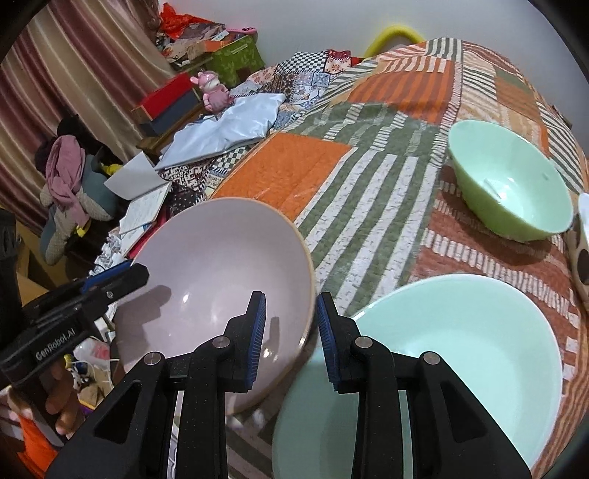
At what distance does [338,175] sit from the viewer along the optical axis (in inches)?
8.54

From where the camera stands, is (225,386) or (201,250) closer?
(225,386)

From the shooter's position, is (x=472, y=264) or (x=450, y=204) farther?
(x=450, y=204)

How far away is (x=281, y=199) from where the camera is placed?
0.22 metres

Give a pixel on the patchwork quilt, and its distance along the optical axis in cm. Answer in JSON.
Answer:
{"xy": [368, 177], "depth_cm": 20.4}

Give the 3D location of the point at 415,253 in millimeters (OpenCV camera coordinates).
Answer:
(93, 6, 147)

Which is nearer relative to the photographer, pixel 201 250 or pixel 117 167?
pixel 201 250

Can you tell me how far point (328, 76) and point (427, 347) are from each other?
924mm

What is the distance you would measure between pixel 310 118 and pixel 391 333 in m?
0.31

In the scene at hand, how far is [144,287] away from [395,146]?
28.4cm

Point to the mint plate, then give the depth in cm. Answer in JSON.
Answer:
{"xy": [459, 353], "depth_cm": 9.5}

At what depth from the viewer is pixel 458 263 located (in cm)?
13.0

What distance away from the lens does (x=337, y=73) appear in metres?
0.68

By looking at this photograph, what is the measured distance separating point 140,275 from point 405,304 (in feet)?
0.58

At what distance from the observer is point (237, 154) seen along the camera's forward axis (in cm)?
54.1

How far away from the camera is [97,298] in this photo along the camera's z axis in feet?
0.34

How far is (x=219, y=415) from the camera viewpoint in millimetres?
46

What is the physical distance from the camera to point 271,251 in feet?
0.49

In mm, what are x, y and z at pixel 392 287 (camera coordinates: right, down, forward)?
(71, 29, 141)
